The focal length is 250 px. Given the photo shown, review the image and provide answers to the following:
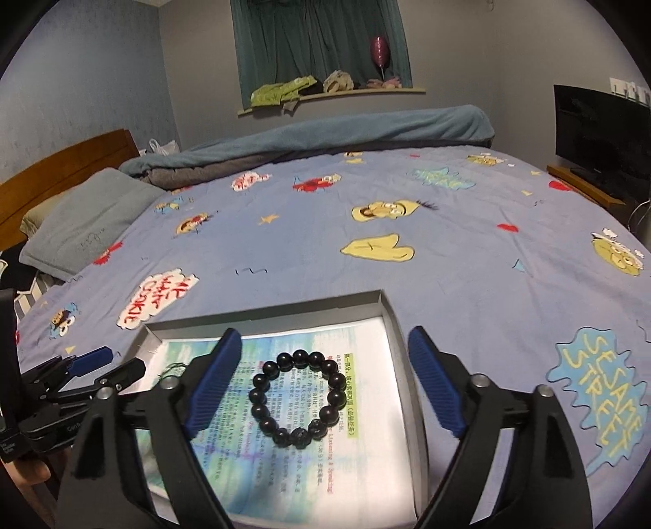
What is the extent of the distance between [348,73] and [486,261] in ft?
8.659

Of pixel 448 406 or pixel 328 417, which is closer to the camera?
pixel 448 406

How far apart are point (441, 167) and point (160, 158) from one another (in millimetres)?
1268

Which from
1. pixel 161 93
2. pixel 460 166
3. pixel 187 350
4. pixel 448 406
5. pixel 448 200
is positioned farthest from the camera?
pixel 161 93

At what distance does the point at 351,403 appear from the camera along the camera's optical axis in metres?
0.171

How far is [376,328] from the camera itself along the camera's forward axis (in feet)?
0.733

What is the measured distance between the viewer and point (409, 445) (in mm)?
130

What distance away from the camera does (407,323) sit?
0.742 ft

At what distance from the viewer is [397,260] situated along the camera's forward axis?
1.024 feet

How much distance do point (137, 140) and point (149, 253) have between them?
1.582 meters

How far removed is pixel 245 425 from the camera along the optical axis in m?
0.169

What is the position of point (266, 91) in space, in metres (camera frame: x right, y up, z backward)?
(-0.474, 1.488, -1.713)

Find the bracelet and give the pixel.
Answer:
(298, 399)

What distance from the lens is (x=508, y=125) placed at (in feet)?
4.557

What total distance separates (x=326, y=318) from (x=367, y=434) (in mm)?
116

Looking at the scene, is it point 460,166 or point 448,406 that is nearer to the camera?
point 448,406

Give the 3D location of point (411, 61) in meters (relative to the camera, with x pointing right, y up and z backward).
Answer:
(0.751, 1.725, -1.468)

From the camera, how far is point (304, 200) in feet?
1.844
